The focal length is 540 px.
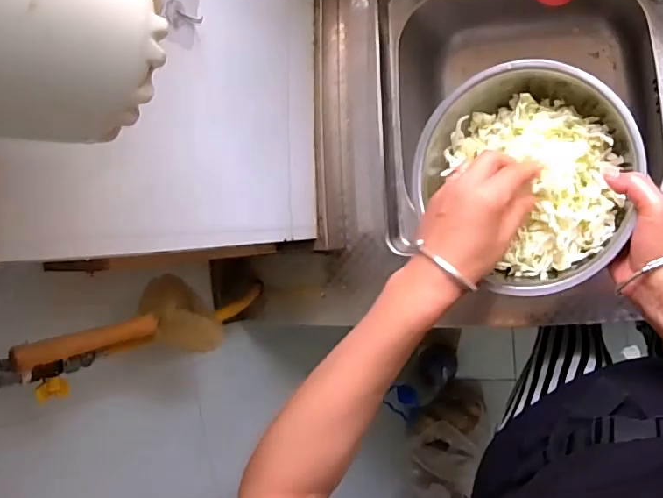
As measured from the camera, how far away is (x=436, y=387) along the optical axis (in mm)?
1225

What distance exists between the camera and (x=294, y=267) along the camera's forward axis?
0.732 meters

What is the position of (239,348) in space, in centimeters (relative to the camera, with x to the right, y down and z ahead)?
(-13.8, 14.5, 77.0)

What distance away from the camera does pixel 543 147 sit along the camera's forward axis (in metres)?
0.428

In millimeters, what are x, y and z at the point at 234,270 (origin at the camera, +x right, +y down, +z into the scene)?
(-137, 32, 752)

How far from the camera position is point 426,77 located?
0.787 metres

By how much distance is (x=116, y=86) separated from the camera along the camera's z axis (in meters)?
0.207

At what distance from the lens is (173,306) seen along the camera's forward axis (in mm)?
532

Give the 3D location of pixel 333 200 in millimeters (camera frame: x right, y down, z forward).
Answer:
(3, -60, 677)

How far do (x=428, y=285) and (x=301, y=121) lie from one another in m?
0.315

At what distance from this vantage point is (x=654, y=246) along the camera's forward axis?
0.361 metres

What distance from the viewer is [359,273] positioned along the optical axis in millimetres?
703

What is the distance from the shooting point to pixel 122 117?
0.220 metres
